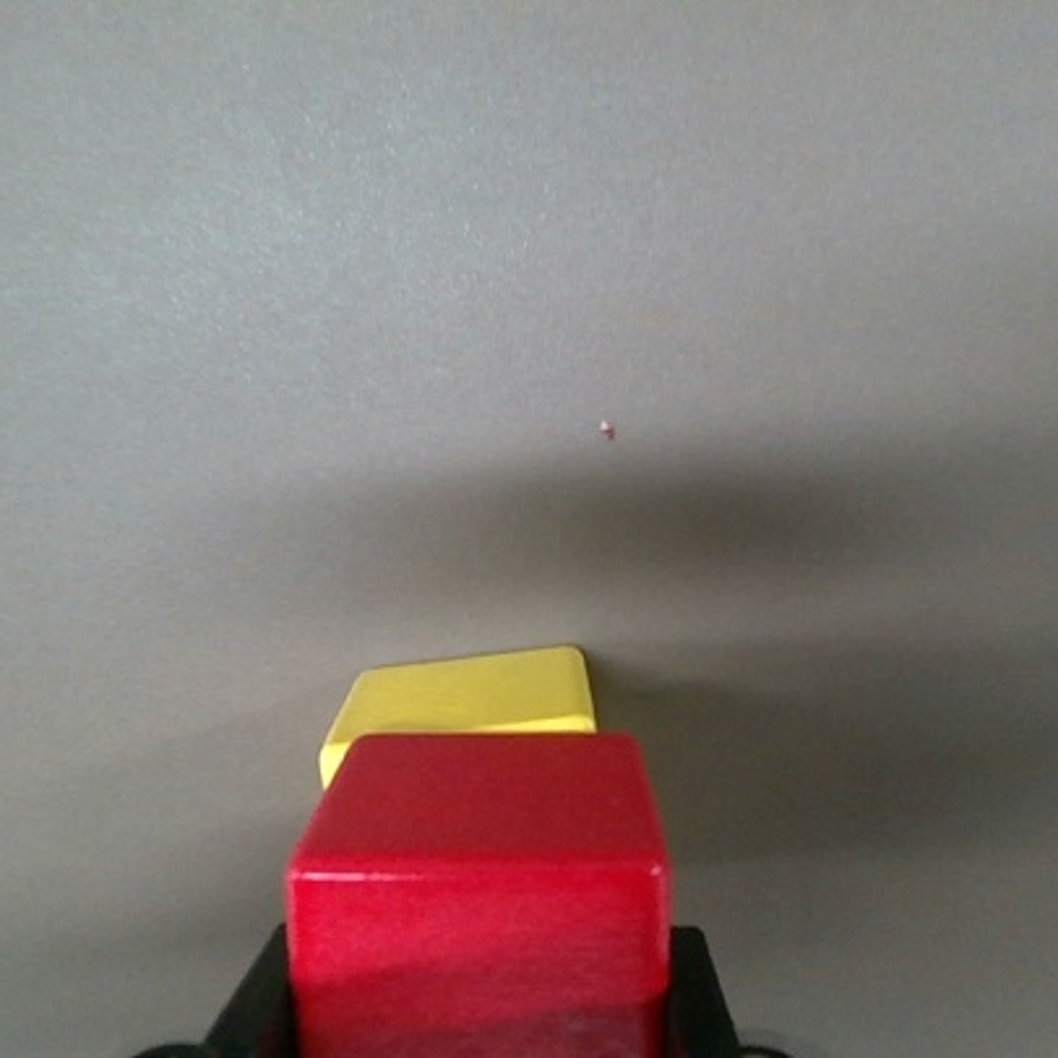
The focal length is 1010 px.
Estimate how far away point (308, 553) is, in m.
0.214
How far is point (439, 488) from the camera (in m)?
0.212
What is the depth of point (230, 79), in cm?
19.3
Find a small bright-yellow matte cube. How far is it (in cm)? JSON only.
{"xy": [467, 699], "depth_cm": 19.7}
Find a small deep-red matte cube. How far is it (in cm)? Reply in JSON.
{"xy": [478, 952], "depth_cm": 13.3}
